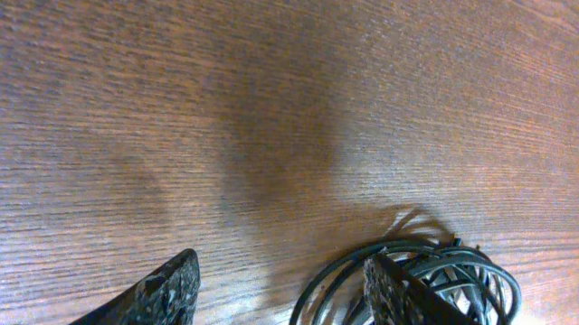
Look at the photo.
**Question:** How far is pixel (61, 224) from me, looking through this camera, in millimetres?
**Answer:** 93 mm.

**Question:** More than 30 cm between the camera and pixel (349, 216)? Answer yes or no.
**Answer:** No.

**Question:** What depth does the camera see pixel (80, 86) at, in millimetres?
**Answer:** 84 mm.

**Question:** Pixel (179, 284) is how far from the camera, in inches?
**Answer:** 3.0 in.

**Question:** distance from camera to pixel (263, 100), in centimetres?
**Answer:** 10.8 cm.

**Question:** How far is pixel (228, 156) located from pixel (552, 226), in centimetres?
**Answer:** 26.5 cm.

